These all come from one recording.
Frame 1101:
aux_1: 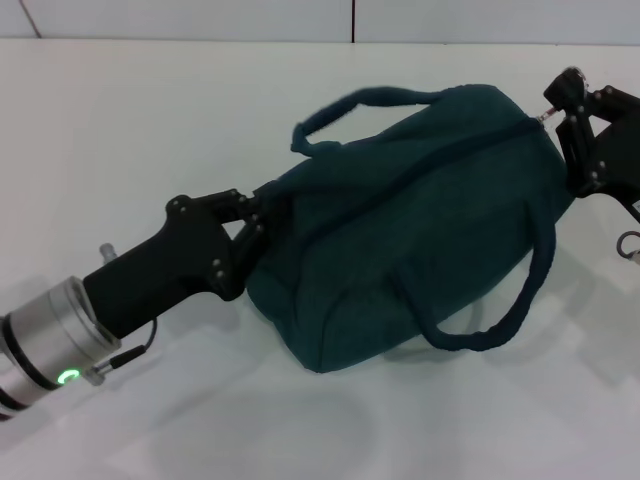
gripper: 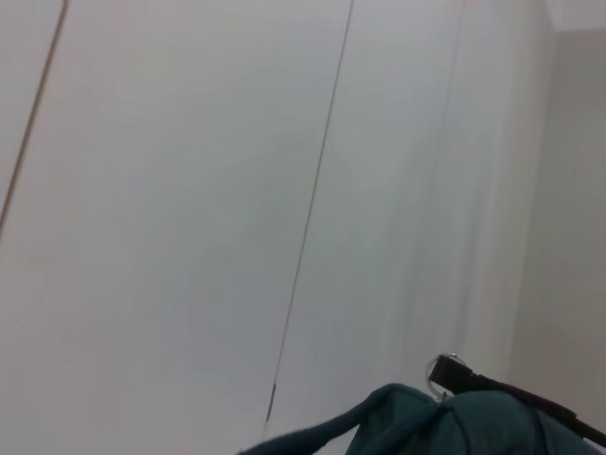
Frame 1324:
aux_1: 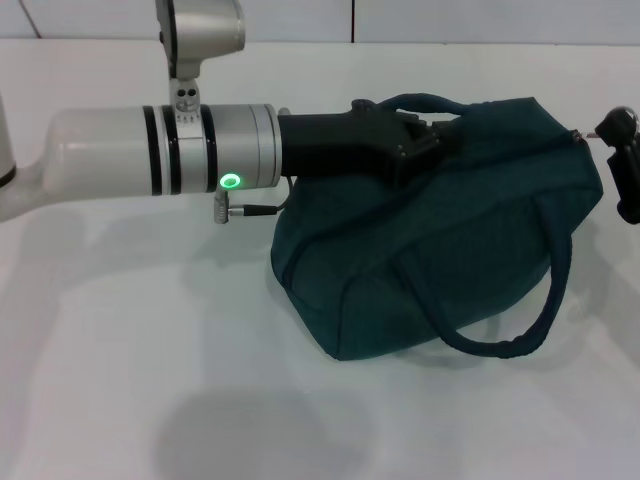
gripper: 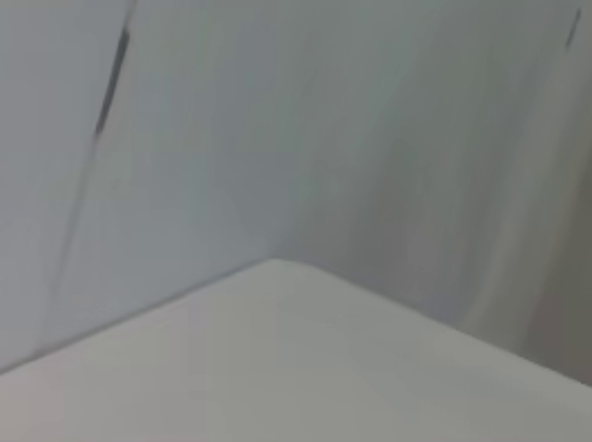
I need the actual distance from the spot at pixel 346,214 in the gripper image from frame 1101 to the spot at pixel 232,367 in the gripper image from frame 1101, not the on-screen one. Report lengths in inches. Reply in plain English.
The distance of the spot at pixel 346,214 in the gripper image from frame 1101 from the spot at pixel 232,367 in the gripper image from frame 1101 is about 11 in.
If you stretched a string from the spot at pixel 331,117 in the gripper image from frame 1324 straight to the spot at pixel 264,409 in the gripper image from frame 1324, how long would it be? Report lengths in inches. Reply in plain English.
The real-world distance between the spot at pixel 331,117 in the gripper image from frame 1324 and the spot at pixel 264,409 in the gripper image from frame 1324 is approximately 8 in.
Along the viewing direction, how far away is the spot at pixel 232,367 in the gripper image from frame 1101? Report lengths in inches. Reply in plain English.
Seen from the camera, the spot at pixel 232,367 in the gripper image from frame 1101 lies at a depth of 25 in.
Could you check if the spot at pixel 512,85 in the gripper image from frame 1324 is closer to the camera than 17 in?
No.
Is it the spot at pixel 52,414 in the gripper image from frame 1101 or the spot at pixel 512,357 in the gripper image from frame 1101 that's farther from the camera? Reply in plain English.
Out of the spot at pixel 52,414 in the gripper image from frame 1101 and the spot at pixel 512,357 in the gripper image from frame 1101, the one further from the camera is the spot at pixel 512,357 in the gripper image from frame 1101.
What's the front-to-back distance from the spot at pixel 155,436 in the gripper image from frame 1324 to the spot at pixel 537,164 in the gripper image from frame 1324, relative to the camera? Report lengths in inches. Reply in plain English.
The difference in camera distance, the spot at pixel 537,164 in the gripper image from frame 1324 minus the spot at pixel 155,436 in the gripper image from frame 1324, is 28 in.
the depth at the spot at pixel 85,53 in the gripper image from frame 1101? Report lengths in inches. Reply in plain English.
The depth of the spot at pixel 85,53 in the gripper image from frame 1101 is 18 in.
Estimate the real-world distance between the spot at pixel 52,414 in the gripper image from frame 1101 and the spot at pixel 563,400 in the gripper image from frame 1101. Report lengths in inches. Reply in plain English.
Measured point to point, the spot at pixel 52,414 in the gripper image from frame 1101 and the spot at pixel 563,400 in the gripper image from frame 1101 are 53 in apart.
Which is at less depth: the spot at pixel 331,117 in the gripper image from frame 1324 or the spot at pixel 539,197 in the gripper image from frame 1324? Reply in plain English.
The nearer to the camera, of the spot at pixel 331,117 in the gripper image from frame 1324 and the spot at pixel 539,197 in the gripper image from frame 1324, is the spot at pixel 331,117 in the gripper image from frame 1324.
